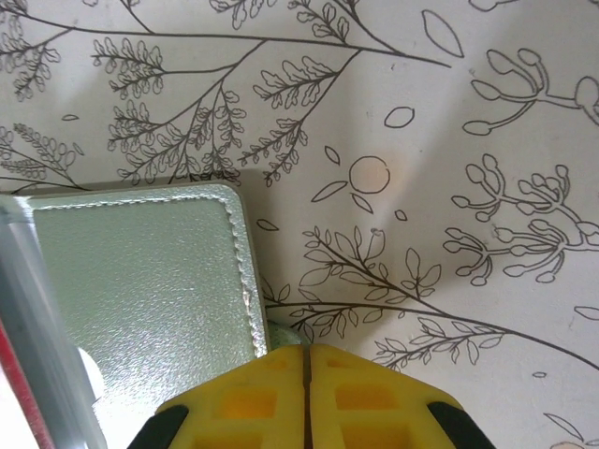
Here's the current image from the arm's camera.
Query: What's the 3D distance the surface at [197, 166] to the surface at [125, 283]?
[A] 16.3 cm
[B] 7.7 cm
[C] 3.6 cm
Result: C
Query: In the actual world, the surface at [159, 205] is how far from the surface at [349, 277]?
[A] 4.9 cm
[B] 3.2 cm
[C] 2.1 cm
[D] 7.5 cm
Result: A
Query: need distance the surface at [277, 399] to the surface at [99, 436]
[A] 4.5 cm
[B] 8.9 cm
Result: B
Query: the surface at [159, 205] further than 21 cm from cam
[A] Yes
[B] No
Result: B
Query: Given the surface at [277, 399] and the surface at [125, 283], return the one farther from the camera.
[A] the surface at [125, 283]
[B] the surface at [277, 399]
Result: A
